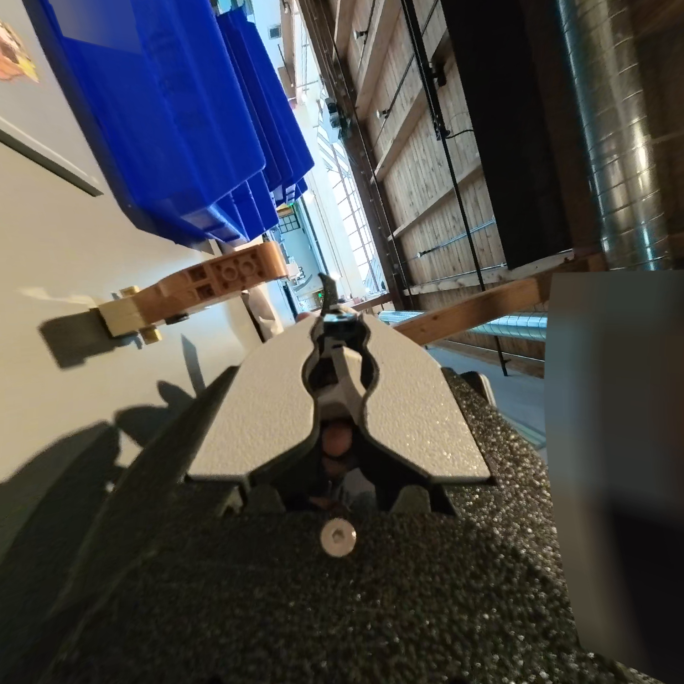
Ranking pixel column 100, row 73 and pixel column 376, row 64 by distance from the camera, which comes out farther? Pixel column 376, row 64.
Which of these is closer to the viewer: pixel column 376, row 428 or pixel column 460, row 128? Pixel column 376, row 428.
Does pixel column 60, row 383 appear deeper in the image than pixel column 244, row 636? Yes.
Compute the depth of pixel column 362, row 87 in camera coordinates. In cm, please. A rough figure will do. 471 centimeters.
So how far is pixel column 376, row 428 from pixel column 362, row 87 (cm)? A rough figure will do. 627 centimeters.
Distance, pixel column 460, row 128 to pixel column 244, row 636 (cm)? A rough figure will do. 439 centimeters.
